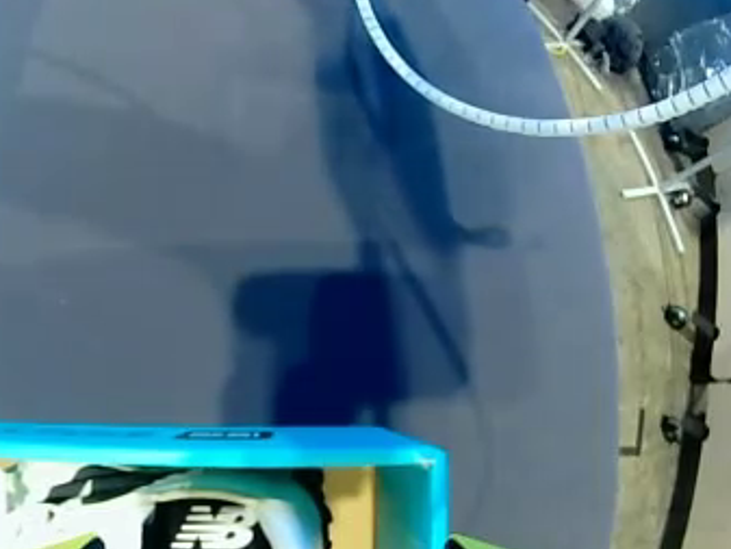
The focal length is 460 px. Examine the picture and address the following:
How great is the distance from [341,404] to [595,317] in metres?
0.249

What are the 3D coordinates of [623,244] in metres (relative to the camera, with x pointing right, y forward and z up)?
(0.863, 1.362, 0.141)

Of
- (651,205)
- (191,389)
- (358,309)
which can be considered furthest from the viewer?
(651,205)

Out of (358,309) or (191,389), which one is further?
(358,309)

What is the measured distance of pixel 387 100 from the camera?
1.351 ft

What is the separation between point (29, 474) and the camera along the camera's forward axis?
0.227 m

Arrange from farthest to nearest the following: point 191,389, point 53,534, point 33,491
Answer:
point 191,389 > point 33,491 > point 53,534

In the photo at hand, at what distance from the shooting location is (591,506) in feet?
1.134

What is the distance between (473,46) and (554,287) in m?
0.269

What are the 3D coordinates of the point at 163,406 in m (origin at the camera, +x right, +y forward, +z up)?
(-0.150, 0.309, -0.097)

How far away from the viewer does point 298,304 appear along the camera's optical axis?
1.138ft

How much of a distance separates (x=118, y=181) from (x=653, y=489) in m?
1.624

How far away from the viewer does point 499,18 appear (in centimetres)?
47.7

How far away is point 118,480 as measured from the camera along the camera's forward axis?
0.232 m

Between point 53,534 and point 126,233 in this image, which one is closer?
point 53,534

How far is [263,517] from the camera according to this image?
7.95 inches

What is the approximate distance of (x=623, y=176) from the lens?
4.717 ft

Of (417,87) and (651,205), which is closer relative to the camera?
(417,87)

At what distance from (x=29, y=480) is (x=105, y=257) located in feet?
0.618

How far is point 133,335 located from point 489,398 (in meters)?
0.287

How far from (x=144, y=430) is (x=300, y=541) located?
15.1 centimetres

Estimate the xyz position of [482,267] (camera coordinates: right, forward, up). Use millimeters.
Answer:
(99, 381, 8)

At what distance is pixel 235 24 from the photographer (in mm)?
416
